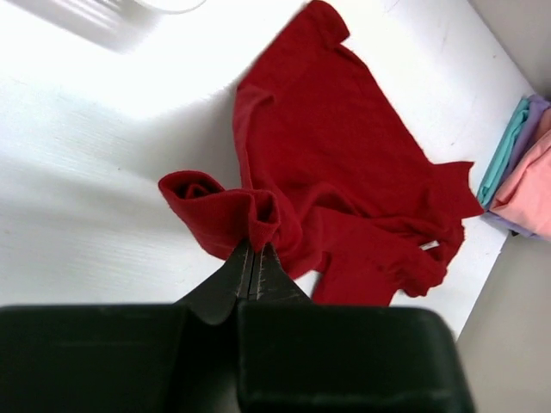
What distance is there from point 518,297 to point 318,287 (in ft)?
1.74

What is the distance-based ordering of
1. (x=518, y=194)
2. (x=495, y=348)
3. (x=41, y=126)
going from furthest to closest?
(x=495, y=348) → (x=518, y=194) → (x=41, y=126)

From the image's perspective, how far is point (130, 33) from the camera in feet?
0.99

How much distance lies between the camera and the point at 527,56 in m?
0.56

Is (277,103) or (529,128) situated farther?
(529,128)

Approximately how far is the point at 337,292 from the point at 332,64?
1.076 feet

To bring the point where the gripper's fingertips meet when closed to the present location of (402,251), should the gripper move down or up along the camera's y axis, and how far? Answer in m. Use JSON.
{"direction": "down", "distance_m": 0.051}

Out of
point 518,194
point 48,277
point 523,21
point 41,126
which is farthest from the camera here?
point 518,194

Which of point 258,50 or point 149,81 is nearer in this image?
point 149,81

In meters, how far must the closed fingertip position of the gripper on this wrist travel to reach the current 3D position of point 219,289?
0.06

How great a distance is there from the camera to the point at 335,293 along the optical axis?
1.711ft

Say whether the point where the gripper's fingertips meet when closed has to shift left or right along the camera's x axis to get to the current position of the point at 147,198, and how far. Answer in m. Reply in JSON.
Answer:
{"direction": "left", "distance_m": 0.120}

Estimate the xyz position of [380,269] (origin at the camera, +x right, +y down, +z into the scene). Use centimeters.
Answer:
(18.5, 9.9, 55.7)

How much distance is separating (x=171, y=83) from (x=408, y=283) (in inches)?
19.65

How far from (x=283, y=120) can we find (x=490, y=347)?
71.9cm

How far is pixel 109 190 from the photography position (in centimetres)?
33.0

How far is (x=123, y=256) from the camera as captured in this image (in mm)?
355

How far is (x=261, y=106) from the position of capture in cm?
37.4

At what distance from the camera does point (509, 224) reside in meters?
0.68

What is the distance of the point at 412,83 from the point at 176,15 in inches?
13.46

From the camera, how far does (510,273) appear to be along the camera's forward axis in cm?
75.6

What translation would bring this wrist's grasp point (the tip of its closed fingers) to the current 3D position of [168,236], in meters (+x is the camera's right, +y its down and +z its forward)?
(-0.106, 0.012, 0.223)

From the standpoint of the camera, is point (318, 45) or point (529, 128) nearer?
point (318, 45)

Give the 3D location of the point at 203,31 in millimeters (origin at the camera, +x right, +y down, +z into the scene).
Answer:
(-64, -176, 331)

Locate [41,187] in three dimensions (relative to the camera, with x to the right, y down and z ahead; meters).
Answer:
(-0.205, -0.020, 0.302)

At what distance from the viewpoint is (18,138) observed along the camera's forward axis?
284mm

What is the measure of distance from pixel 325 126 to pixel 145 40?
0.746 feet
